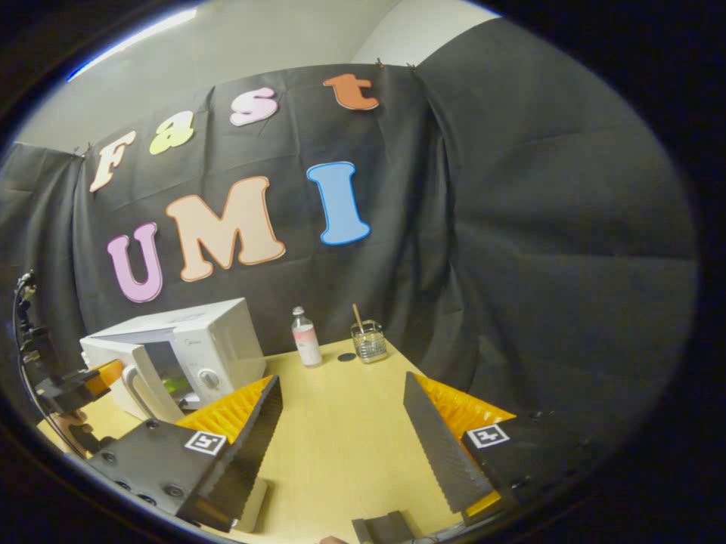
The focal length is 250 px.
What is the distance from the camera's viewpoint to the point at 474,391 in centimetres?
84.5

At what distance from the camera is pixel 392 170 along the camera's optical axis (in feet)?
2.57

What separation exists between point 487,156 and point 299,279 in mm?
760

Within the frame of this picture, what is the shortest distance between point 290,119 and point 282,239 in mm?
510

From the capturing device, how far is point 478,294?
0.81 metres

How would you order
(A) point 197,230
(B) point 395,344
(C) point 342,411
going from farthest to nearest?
(B) point 395,344 > (A) point 197,230 > (C) point 342,411

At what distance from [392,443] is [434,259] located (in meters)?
0.70

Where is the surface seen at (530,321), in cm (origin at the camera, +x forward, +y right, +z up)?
(59.8, 50.8, -16.1)

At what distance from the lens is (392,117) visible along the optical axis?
0.77m

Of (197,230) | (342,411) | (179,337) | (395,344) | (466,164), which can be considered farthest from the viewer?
(395,344)

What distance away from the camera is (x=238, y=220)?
67.5 cm

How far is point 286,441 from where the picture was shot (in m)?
0.31

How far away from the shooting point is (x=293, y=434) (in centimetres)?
33.6

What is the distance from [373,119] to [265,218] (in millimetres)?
587

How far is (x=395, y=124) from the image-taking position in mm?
770

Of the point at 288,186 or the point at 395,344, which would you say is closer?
the point at 288,186

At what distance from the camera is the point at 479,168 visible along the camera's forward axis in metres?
0.68

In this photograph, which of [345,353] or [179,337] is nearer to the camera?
[179,337]

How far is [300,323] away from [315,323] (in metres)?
0.14

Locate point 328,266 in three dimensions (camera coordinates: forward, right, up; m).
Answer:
(0.776, -0.109, 0.021)

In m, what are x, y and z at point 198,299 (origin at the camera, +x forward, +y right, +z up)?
(0.669, -0.536, -0.101)

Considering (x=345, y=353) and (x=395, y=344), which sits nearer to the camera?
(x=345, y=353)

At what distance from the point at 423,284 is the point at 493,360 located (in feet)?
1.41
